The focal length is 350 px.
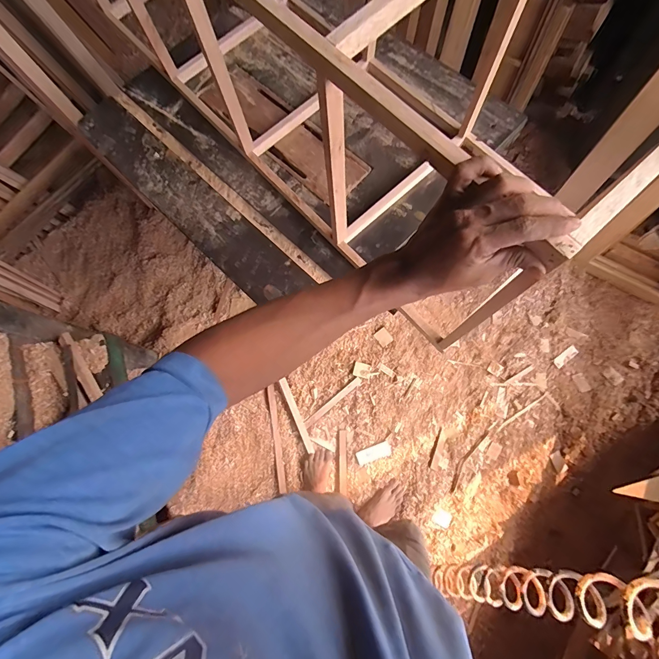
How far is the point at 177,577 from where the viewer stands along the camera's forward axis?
0.796 feet

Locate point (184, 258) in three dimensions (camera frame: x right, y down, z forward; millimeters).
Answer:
(-642, -317, 1559)

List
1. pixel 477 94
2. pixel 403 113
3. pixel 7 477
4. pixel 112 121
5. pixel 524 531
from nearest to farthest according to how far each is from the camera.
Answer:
1. pixel 7 477
2. pixel 403 113
3. pixel 477 94
4. pixel 112 121
5. pixel 524 531

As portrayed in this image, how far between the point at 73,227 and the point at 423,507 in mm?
1869

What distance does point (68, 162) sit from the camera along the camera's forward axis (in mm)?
1447

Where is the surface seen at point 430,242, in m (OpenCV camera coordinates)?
(0.089, -0.077, 0.312)

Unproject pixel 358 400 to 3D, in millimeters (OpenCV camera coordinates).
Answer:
(110, 272, 1339)

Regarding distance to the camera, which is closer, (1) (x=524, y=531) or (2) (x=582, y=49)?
(1) (x=524, y=531)

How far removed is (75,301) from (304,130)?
1302 mm

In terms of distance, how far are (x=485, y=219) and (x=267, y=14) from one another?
30.8cm

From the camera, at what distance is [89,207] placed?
153.3cm

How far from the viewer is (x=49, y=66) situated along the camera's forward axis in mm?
1365

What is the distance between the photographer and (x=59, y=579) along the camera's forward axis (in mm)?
180

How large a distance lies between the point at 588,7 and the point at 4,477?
1940mm

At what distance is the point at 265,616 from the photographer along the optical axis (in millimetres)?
271

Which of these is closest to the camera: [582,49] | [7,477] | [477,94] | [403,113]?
[7,477]

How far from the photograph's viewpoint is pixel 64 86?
145.7cm

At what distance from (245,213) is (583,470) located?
1426 mm

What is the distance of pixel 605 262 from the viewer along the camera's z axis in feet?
4.798

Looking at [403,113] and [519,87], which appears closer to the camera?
[403,113]

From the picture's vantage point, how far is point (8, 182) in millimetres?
1409

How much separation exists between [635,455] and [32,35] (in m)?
2.604

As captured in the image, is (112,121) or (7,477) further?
(112,121)
